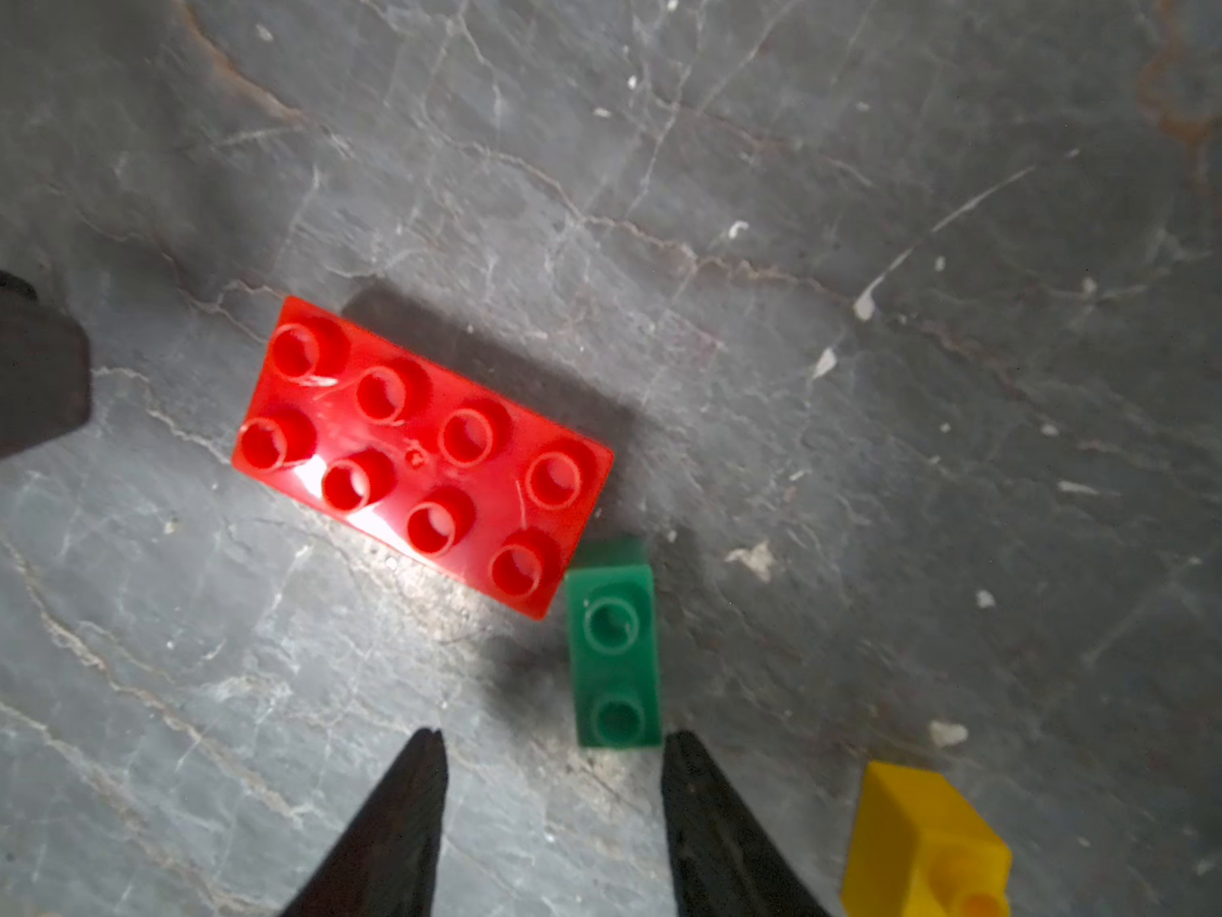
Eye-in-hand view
> From the camera's viewpoint, should the dark-green brick at [615, 649] be moved left or right to close the sideways gap to the red brick at [421, 454]?
left
> If a cloth were dragged sideways across the view toward the left, which would be the final one it met, the red brick at [421, 454] or the dark-green brick at [615, 649]?
the red brick
